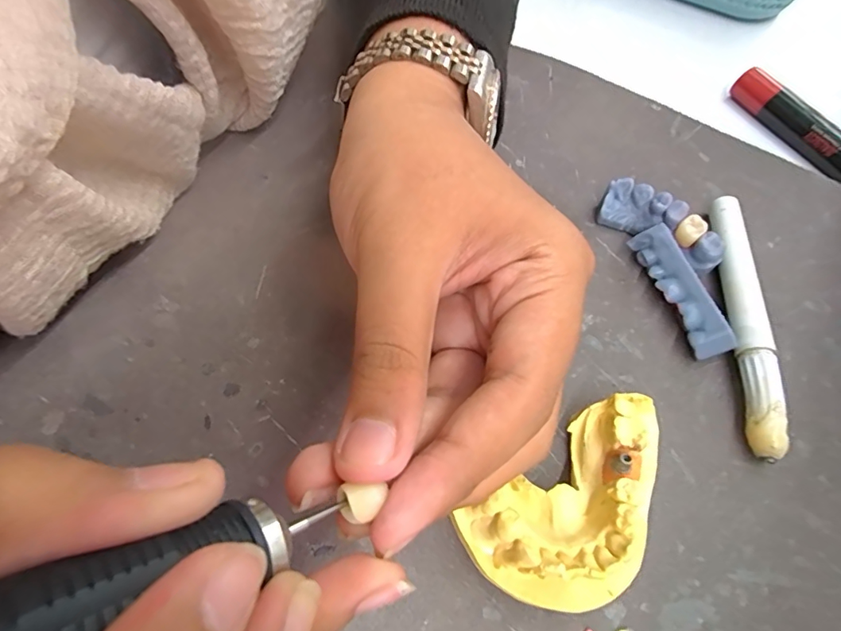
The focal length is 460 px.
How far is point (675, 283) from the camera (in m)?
0.166
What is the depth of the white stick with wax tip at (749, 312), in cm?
17.0
